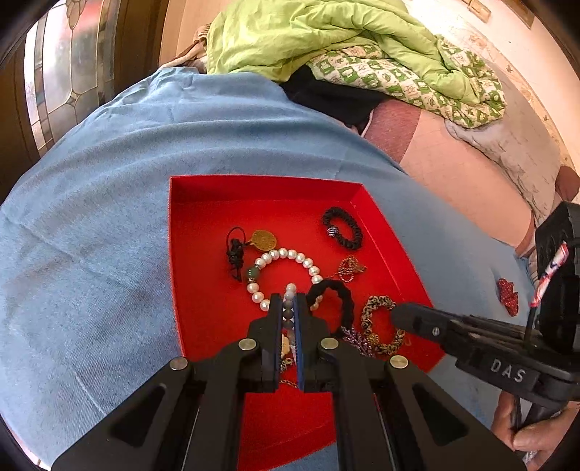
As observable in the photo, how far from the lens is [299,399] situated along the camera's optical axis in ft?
0.457

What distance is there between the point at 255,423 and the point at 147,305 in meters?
0.120

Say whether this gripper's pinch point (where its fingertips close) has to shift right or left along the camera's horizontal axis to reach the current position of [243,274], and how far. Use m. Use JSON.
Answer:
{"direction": "left", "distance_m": 0.037}

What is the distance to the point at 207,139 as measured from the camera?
0.275m

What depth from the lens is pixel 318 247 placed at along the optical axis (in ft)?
0.764

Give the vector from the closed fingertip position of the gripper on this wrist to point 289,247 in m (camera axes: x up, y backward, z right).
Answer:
(0.029, -0.089, 0.002)

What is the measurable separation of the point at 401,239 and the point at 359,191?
9.9 centimetres

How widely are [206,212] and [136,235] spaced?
0.241 feet

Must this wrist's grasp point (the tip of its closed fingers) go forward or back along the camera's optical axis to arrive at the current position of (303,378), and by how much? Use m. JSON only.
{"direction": "back", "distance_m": 0.065}

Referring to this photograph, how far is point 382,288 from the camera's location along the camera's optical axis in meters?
0.232

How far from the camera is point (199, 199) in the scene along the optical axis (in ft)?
0.686

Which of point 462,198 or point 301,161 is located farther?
point 462,198

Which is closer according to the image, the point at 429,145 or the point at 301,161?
the point at 301,161

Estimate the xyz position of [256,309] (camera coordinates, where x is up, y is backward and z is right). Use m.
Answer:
(-0.054, -0.172, -0.025)

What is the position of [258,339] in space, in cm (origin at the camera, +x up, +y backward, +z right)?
(-4.0, -8.4, -1.2)

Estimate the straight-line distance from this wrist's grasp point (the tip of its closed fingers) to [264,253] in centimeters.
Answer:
7.4

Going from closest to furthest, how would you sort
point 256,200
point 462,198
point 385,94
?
point 256,200, point 385,94, point 462,198

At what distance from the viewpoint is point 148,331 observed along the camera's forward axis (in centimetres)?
13.1

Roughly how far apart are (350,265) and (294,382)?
130 mm

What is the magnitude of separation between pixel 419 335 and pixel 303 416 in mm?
104

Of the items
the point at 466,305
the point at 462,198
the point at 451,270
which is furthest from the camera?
the point at 462,198

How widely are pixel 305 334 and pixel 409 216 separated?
0.345 metres

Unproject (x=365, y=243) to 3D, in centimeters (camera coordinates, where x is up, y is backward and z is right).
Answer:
(-0.2, -26.4, 9.5)

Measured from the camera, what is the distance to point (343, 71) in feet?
1.299

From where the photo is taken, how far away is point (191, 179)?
18.9cm

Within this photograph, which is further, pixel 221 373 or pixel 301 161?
pixel 301 161

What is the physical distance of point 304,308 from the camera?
10.2cm
